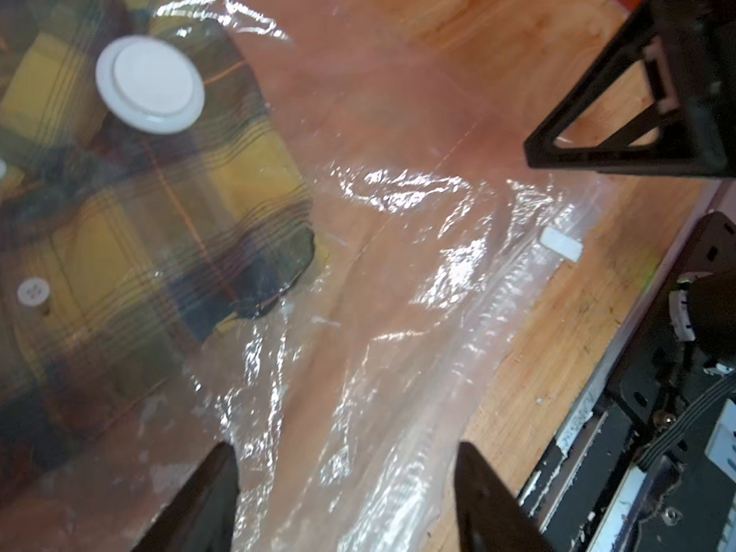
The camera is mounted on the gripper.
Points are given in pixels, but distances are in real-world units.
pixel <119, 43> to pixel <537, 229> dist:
29.1 cm
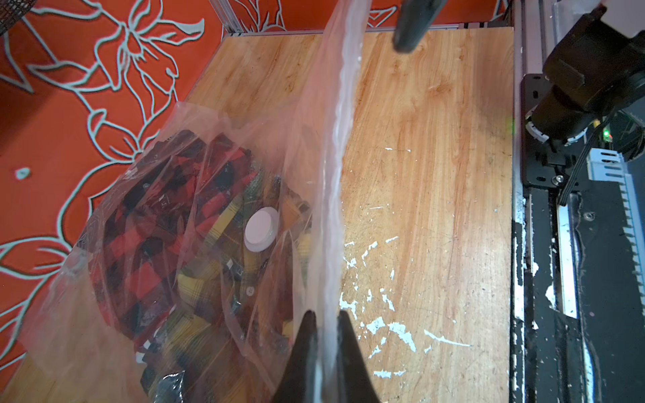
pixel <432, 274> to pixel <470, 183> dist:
14.1 cm
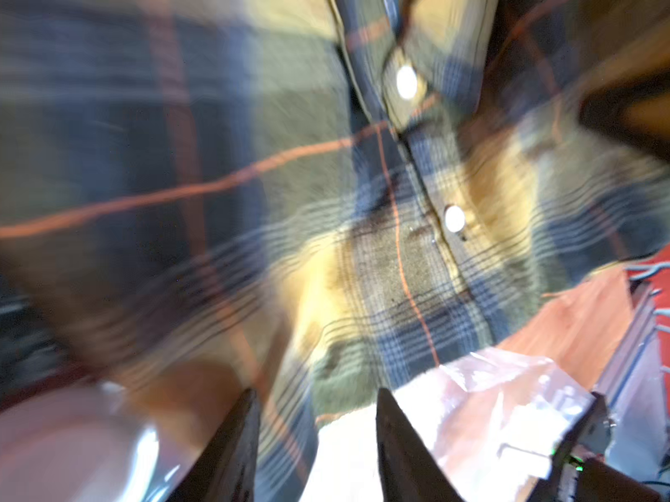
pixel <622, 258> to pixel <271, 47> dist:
20.6 cm
